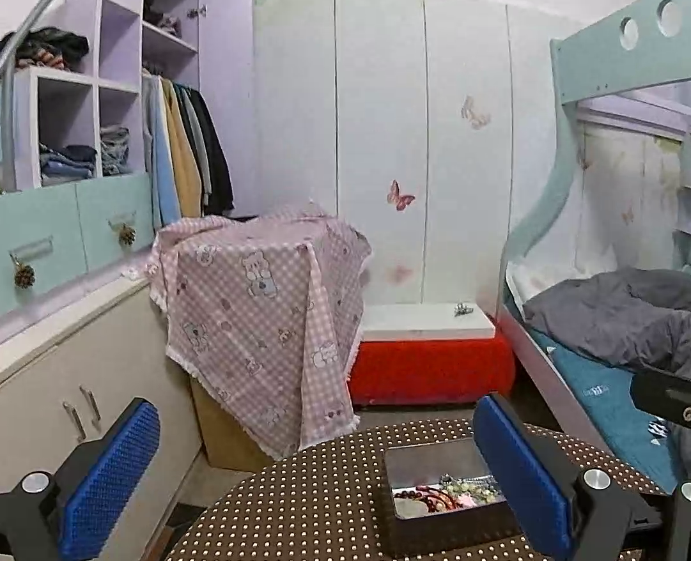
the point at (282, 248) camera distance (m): 1.02
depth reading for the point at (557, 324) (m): 1.30
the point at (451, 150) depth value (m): 1.60
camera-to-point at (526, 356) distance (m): 1.42
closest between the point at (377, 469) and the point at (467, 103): point at (377, 469)
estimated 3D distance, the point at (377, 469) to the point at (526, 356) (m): 1.21
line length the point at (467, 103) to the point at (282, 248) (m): 1.11
